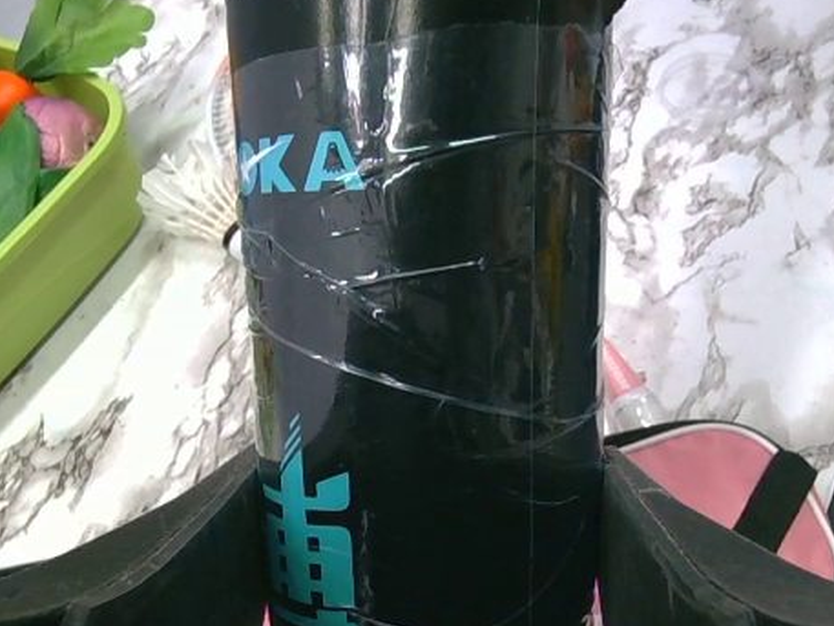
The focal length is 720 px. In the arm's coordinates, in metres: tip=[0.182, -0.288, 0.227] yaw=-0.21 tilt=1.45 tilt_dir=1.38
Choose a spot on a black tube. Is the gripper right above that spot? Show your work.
Black tube: pixel (420, 66)
Going straight down, the gripper lands at: (437, 465)
Gap right in the picture: about 0.013 m, ignoring height (the point only appears left of the landing spot because of the viewpoint)
Gap up in the picture: about 0.018 m
Picture right, in the arm's axes = (cos(yaw), sin(yaw)) = (cos(-0.21), sin(-0.21)) = (0.978, -0.208)
Picture up, in the arm's axes = (-sin(yaw), cos(yaw)) = (0.208, 0.978)
Move = gap right * picture right + gap up * picture up = 0.013 * (0.978, -0.208) + 0.018 * (0.208, 0.978) = (0.016, 0.015) m
Target = tip + move = (0.182, -0.288) + (0.016, 0.015) = (0.198, -0.273) m
Length of the move = sqrt(0.016^2 + 0.015^2) = 0.022 m
Lined up (within 0.02 m)? 0.022 >= 0.02, so no
